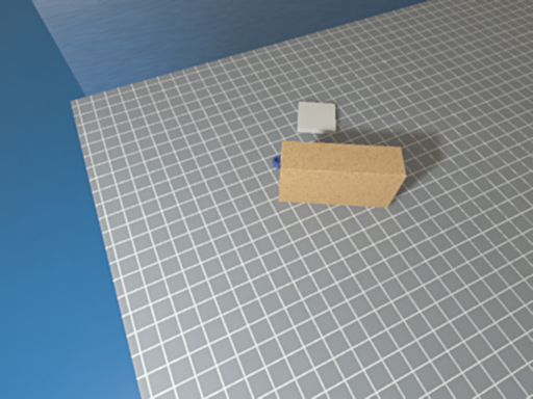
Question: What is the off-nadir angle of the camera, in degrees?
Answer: 32

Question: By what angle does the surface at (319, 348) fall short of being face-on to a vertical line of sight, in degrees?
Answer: 0

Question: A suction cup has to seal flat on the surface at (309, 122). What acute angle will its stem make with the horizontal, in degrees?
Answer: 90

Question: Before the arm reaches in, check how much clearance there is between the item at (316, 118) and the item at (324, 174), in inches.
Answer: 3.9

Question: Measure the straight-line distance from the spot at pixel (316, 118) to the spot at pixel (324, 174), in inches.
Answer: 7.6

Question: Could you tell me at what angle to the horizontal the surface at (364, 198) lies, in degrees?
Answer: 90

